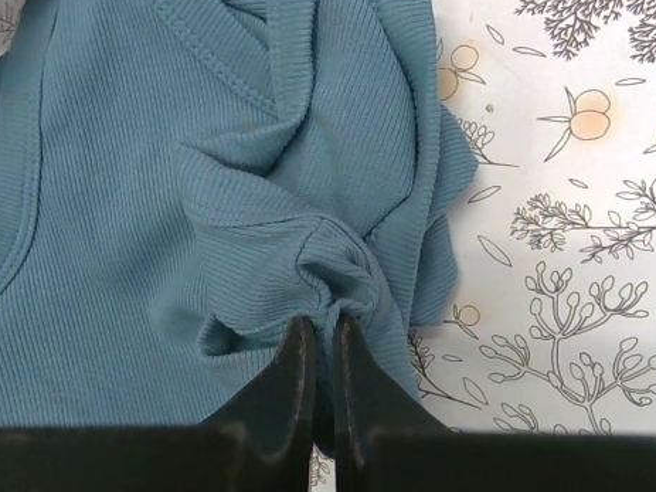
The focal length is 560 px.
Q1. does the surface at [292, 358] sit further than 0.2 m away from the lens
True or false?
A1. false

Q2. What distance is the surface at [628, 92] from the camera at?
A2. 0.163 m

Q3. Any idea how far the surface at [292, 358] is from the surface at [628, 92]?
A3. 0.128 m

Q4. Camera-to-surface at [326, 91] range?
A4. 0.158 m

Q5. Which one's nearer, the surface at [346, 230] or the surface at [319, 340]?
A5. the surface at [319, 340]

